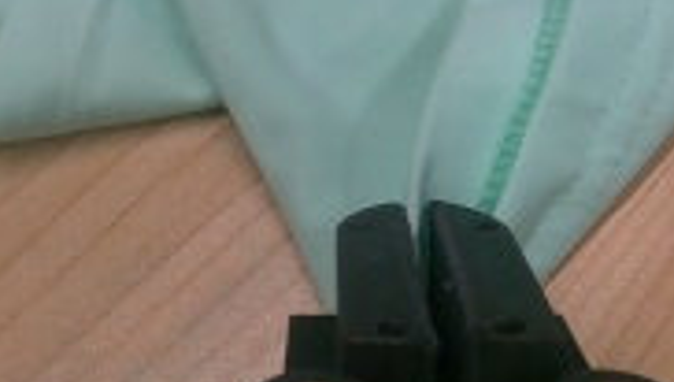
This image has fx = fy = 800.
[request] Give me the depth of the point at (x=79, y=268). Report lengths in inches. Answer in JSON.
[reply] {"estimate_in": 4.7}
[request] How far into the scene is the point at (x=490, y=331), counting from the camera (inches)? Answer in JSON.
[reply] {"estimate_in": 2.9}
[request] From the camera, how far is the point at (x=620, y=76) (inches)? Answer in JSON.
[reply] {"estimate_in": 4.5}
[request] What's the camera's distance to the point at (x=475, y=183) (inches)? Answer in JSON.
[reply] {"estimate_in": 4.3}
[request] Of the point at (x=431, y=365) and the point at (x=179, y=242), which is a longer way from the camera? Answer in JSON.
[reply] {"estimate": "point at (x=179, y=242)"}
